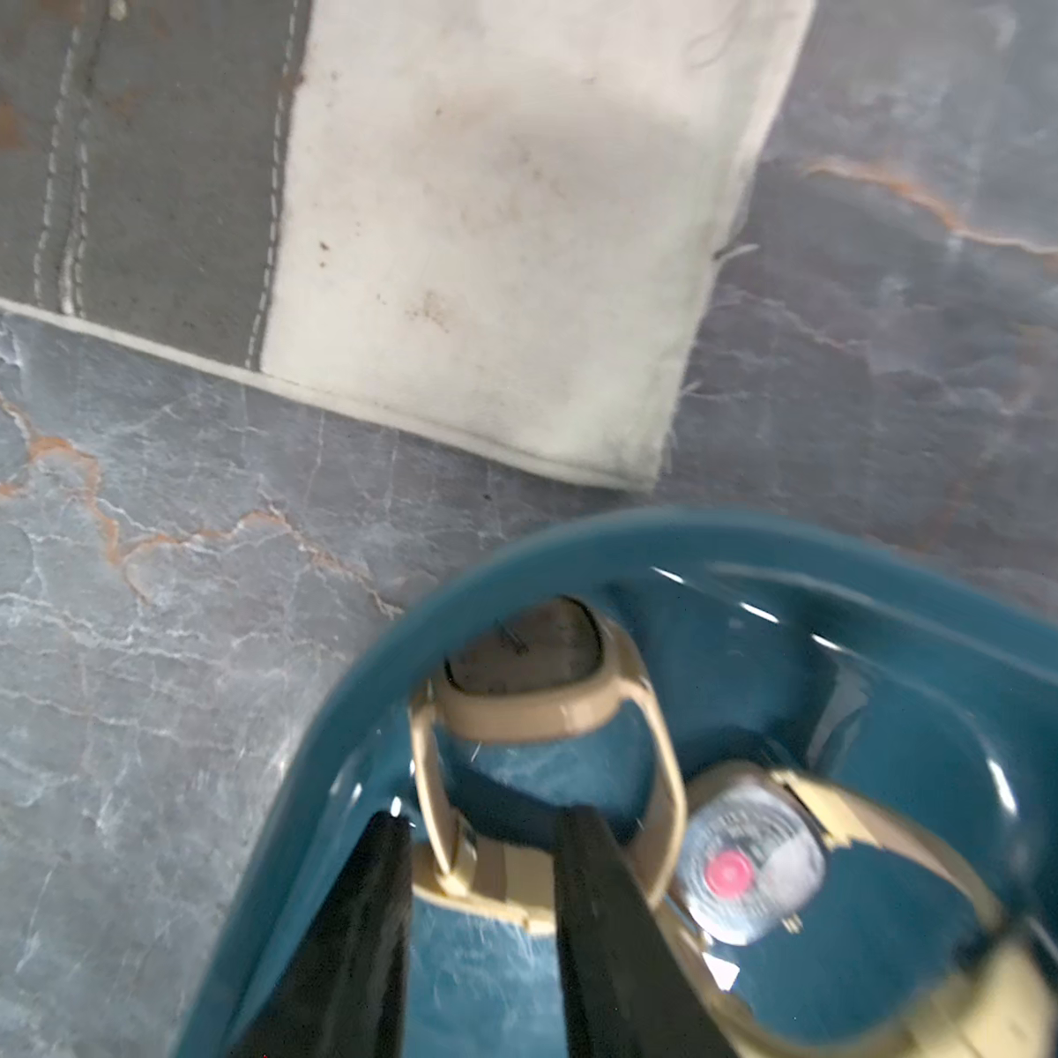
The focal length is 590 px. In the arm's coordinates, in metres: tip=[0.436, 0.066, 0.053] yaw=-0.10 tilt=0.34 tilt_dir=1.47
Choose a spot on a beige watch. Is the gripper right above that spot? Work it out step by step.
Beige watch: pixel (479, 875)
Where the gripper would land: (474, 734)
Error right in the picture ≈ 0.000 m
Error up in the picture ≈ -0.024 m
Picture right, in the arm's axes = (cos(yaw), sin(yaw)) = (cos(-0.10), sin(-0.10)) = (0.995, -0.100)
Picture up, in the arm's axes = (-sin(yaw), cos(yaw)) = (0.100, 0.995)
Move = error right × picture right + error up × picture up = 0.000 × (0.995, -0.100) + (-0.024) × (0.100, 0.995) = (-0.002, -0.024) m
New position = tip + move = (0.436, 0.066) + (-0.002, -0.024) = (0.434, 0.042) m
Length of the move = √((-0.002)² + (-0.024)²) = 0.024 m
Lined up (within 0.02 m)? 0.024 ≥ 0.02, so no
